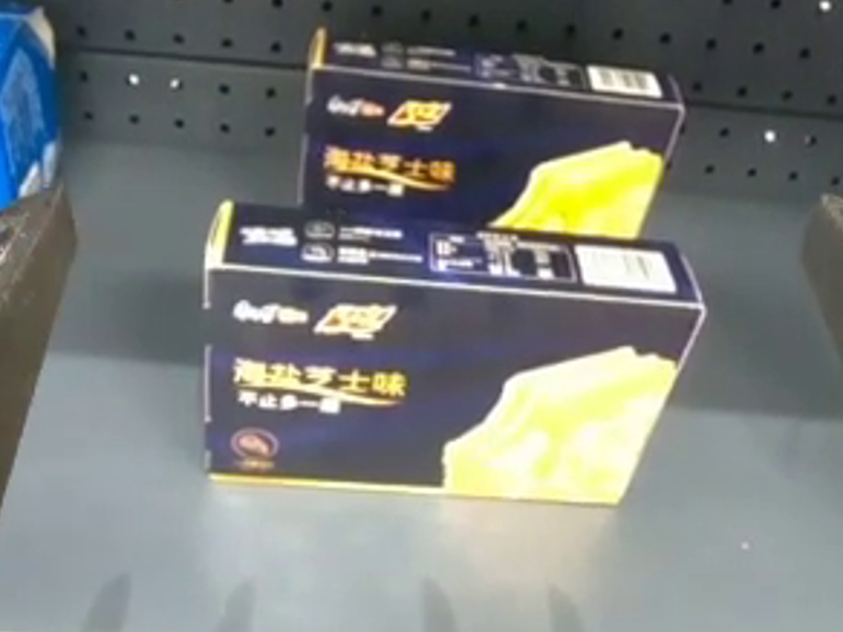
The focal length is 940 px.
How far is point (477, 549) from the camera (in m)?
0.342
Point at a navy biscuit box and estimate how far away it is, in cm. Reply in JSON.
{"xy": [443, 356], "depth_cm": 31.3}
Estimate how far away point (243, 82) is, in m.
0.521
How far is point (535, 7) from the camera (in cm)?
51.0
